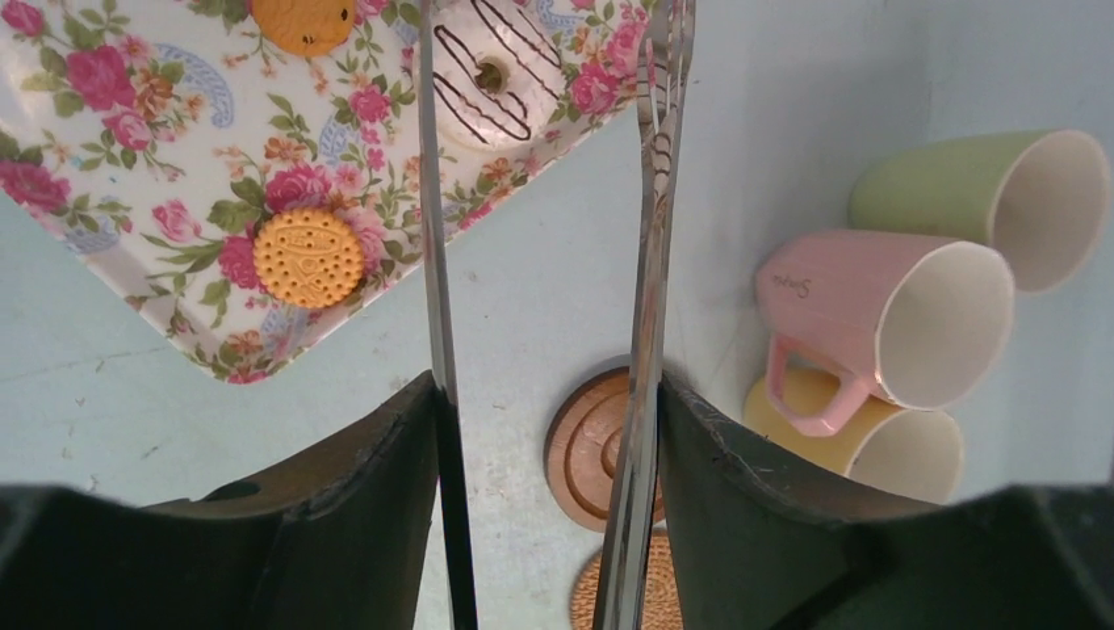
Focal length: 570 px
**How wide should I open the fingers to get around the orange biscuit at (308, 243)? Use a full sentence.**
The breadth of the orange biscuit at (308, 243) is about 0.048 m.

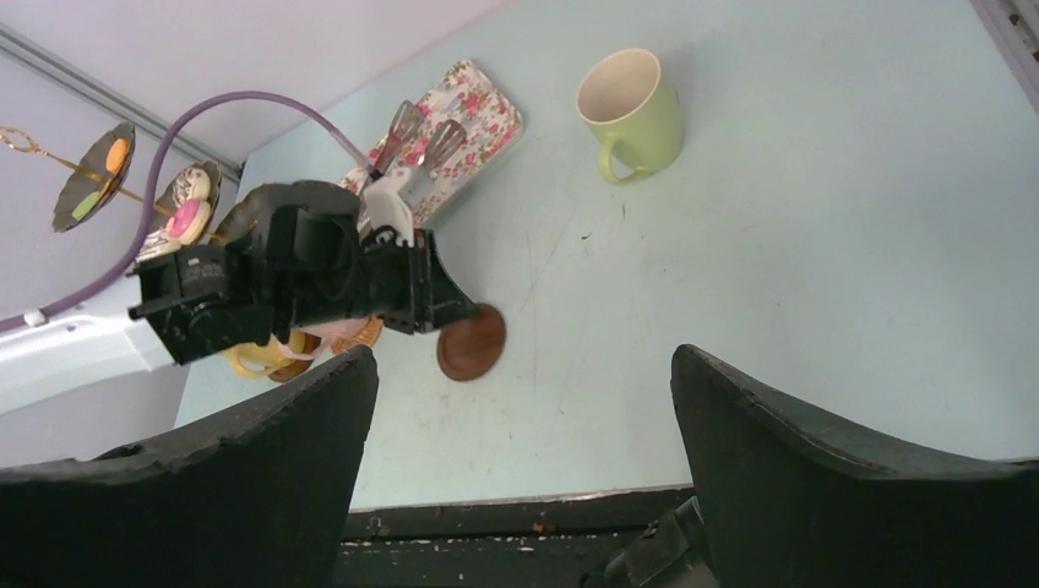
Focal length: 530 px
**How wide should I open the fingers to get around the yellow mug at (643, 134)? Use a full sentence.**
The breadth of the yellow mug at (643, 134) is about 0.083 m.

